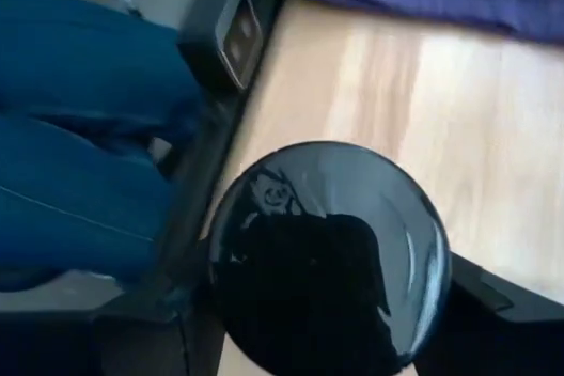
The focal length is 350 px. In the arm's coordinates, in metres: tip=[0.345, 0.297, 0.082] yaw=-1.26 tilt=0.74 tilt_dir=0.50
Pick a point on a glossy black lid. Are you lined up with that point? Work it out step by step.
Glossy black lid: pixel (323, 254)
Spot straight below the gripper: (307, 243)
Error right in the picture: about 0.006 m
Error up in the picture: about -0.010 m
Picture right, in the arm's axes = (cos(yaw), sin(yaw)) = (cos(-1.26), sin(-1.26)) = (0.306, -0.952)
Picture up, in the arm's axes = (-sin(yaw), cos(yaw)) = (0.952, 0.306)
Move = error right * picture right + error up * picture up = 0.006 * (0.306, -0.952) + (-0.010) * (0.952, 0.306) = (-0.008, -0.009) m
Goal = tip + move = (0.345, 0.297) + (-0.008, -0.009) = (0.337, 0.288) m
Distance to move = sqrt((-0.008)^2 + (-0.009)^2) = 0.012 m
Lined up (within 0.02 m)? 0.012 < 0.02, so yes
